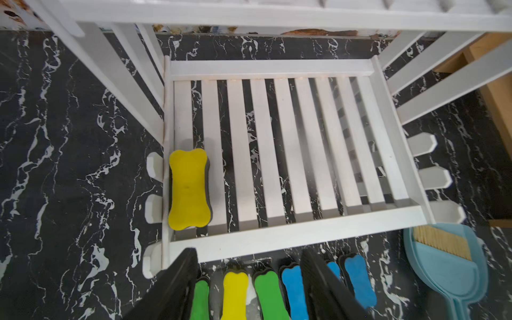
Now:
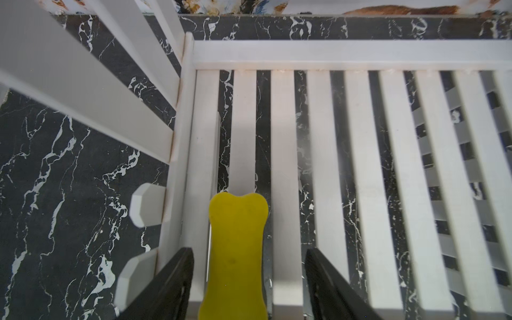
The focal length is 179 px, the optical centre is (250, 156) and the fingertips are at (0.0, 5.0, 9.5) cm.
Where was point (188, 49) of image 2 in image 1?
[167, 67]
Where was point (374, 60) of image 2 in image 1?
[290, 72]
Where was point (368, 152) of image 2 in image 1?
[290, 129]
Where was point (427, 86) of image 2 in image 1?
[322, 87]
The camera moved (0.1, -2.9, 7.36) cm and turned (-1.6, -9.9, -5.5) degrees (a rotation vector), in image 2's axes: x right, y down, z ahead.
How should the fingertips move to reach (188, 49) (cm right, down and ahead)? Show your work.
Match in image 1: (167, 67)
Lens distortion: small
With the camera's turn undone = (167, 67) rotated by (1.6, 9.9, 5.5) degrees = (210, 60)
Parallax in x = 210 - 188 = 22 px
Pixels from centre = 210 - 250 = -40 px
Depth = (focal length × move right - pixels from centre × move ahead) / parallax = (179 × 0.1 - (-40) × 7.36) / 22 = (17.9 - (-294.4)) / 22 = 312.3 / 22 = 14.2 cm
Right of the camera ≈ -4.9 cm
Down from the camera ≈ -7.9 cm
From the fingertips = (right, down, depth) - fingertips = (-4.9, -7.9, 14.2) - (0.0, 5.0, 9.5) = (-4.9, -12.9, 4.7) cm
Between the fingers? no
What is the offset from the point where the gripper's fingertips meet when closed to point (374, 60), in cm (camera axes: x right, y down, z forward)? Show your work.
Match in image 1: (290, 72)
Lens distortion: small
With the camera's turn undone = (290, 72) rotated by (1.6, 9.9, 5.5) degrees = (334, 67)
Parallax in x = 334 - 374 = -40 px
Pixels from centre = 334 - 250 = 84 px
Depth = (focal length × move right - pixels from centre × move ahead) / parallax = (179 × 0.1 - 84 × 7.36) / (-40) = (17.9 - 618.24) / (-40) = -600.34 / (-40) = 15.0 cm
Right of the camera ≈ 10.4 cm
Down from the camera ≈ -7.6 cm
From the fingertips = (right, down, depth) - fingertips = (10.4, -7.6, 15.0) - (0.0, 5.0, 9.5) = (10.4, -12.6, 5.5) cm
Between the fingers? no
